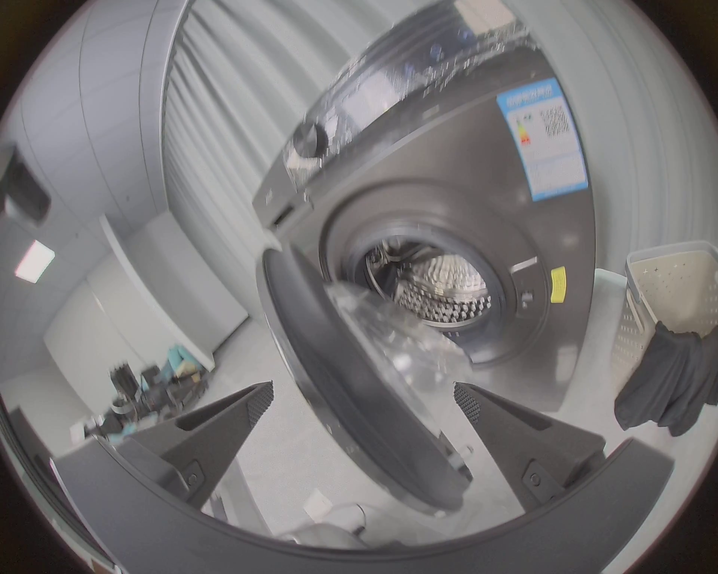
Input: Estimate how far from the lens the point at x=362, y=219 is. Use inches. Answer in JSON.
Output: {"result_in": 12.2}
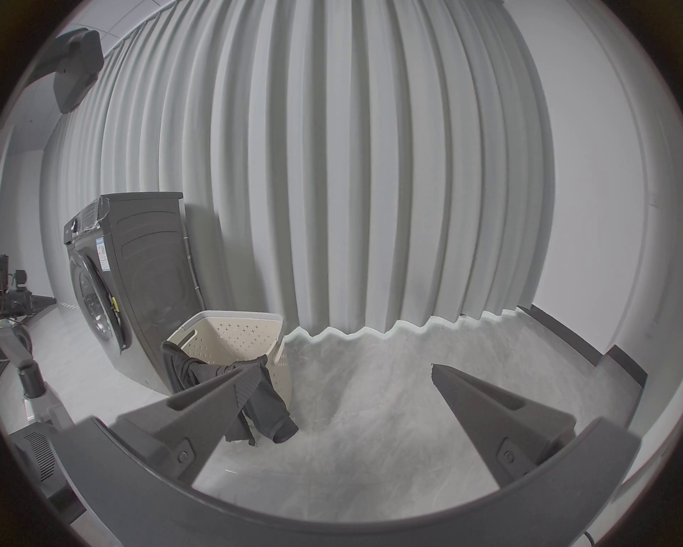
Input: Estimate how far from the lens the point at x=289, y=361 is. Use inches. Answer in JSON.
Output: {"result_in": 34.2}
